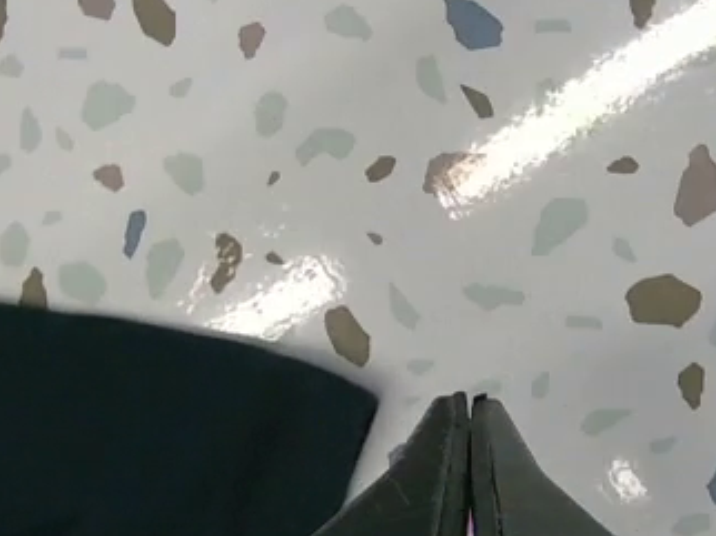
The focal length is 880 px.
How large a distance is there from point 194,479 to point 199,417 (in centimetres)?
2.1

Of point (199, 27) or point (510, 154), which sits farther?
point (199, 27)

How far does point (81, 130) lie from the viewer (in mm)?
305

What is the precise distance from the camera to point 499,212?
0.261 metres

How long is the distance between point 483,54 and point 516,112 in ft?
0.065

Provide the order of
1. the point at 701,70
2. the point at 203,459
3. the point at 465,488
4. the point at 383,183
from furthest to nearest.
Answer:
the point at 203,459, the point at 383,183, the point at 701,70, the point at 465,488

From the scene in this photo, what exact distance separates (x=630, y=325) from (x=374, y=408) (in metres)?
0.084

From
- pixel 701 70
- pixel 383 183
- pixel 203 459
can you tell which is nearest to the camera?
pixel 701 70

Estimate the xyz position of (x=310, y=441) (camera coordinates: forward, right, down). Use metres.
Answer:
(0.282, -0.015, 0.055)

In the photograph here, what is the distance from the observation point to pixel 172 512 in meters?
0.298

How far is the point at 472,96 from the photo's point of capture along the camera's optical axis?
0.857 ft

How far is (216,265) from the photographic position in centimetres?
29.3

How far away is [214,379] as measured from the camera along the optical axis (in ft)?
0.963

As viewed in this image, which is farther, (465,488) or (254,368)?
(254,368)

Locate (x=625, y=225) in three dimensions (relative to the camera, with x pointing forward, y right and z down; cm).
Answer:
(24.9, 7.8, -1.2)

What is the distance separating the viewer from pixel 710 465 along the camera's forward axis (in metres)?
0.246

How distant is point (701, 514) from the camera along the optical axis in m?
0.248

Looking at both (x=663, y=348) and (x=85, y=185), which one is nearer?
(x=663, y=348)

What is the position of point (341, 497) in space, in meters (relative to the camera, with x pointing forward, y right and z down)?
(0.282, -0.005, 0.074)

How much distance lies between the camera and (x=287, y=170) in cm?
28.2

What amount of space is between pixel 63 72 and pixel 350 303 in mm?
123

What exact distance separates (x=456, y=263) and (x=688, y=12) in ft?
0.322

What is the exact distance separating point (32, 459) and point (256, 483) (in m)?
0.084
